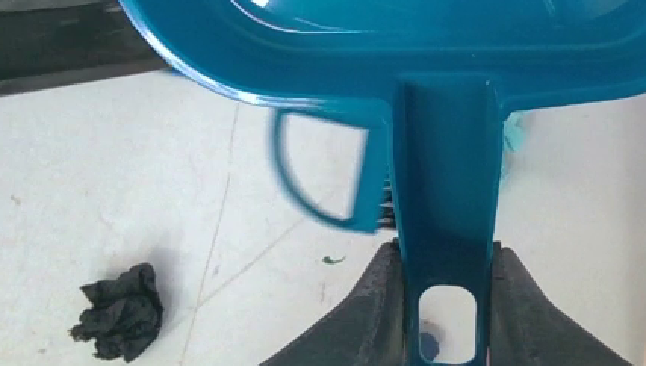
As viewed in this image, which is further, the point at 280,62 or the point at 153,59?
the point at 153,59

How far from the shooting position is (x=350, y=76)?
0.425 feet

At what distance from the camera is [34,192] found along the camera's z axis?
16.36 inches

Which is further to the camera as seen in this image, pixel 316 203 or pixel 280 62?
pixel 316 203

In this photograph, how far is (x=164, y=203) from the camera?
15.74 inches

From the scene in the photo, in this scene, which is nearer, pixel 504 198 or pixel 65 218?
pixel 504 198

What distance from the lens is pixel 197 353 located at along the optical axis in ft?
1.22

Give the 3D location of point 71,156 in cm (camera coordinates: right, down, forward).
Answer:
(-14.3, -1.6, 41.8)

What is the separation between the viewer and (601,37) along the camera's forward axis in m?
0.13

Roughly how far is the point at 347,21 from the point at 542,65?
0.04 metres

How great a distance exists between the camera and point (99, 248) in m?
0.40

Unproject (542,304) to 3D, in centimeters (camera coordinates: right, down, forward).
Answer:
(3.7, 2.1, 10.5)

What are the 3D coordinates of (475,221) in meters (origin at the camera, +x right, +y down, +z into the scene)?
(0.031, 0.008, 0.128)

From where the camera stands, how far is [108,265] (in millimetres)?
395

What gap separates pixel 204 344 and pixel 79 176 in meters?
0.13

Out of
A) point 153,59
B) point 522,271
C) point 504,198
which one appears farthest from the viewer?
point 504,198

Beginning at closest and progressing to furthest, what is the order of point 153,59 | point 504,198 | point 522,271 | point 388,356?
point 388,356, point 522,271, point 153,59, point 504,198

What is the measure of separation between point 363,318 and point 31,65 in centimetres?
14.9

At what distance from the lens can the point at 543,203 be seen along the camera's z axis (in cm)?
35.8

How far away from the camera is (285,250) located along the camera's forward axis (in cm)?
37.8

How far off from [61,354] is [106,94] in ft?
0.50

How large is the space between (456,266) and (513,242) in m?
0.24

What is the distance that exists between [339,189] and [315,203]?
0.02 m
